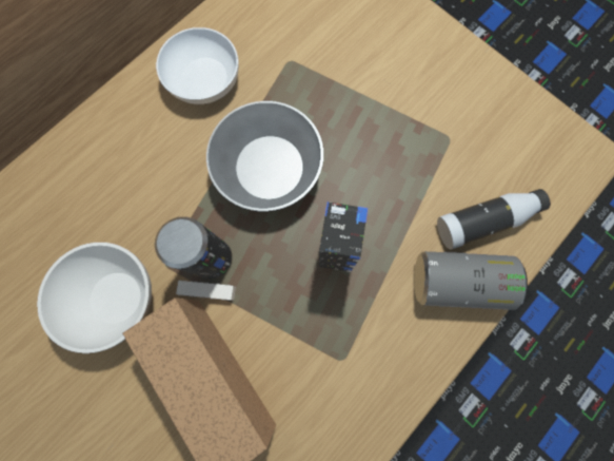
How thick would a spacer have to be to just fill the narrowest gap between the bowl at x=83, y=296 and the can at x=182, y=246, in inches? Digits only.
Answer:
1.6
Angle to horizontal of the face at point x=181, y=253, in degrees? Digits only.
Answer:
0
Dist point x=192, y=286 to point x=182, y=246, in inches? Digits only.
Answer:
4.8
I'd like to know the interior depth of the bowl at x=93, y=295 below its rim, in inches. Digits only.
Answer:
2.1
